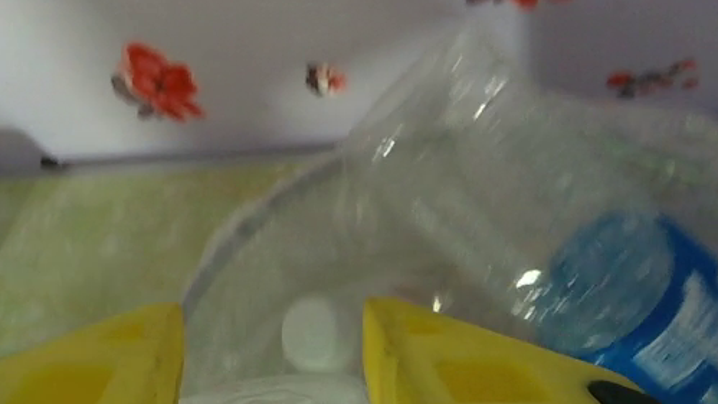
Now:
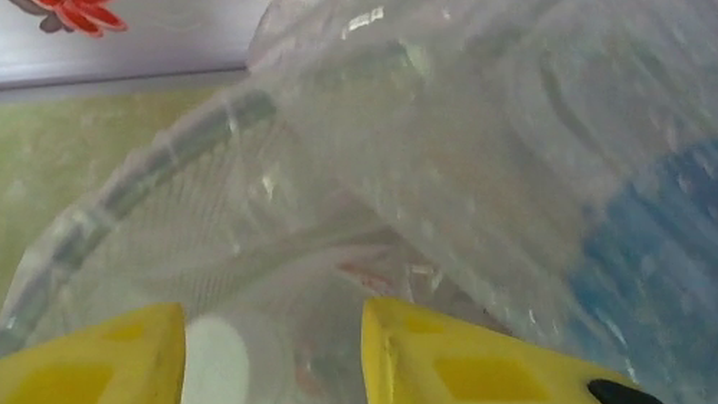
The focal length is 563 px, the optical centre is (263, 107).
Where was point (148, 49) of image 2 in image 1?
[221, 133]
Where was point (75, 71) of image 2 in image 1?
[160, 149]
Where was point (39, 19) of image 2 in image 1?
[137, 109]
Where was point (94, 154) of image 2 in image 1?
[174, 218]
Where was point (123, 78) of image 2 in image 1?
[198, 156]
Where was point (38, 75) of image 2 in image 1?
[129, 152]
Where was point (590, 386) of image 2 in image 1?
on the gripper
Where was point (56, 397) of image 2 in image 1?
on the gripper
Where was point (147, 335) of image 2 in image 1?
on the gripper
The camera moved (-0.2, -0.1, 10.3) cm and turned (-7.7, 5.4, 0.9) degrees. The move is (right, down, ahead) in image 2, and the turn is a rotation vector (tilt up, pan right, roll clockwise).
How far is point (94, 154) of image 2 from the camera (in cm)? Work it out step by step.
In image 1: (174, 218)
Lens distortion: small
Corrected for the turn = (174, 218) rotated by (7.7, -5.4, -0.9) degrees = (122, 144)
Shift in x = 122 − 94 = 28 px
Pixels from centre = 122 − 263 = -141 px
Depth = (focal length × move right − pixels from centre × move ahead) / shift = (563 × (-0.2) − (-141) × 10.3) / 28 = (-112.6 − (-1452.3)) / 28 = 1339.7 / 28 = 47.8 cm
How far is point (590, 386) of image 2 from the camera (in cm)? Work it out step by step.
In image 1: it moves with the camera, so can't triangulate
Depth by eye ≈ 6.2 cm
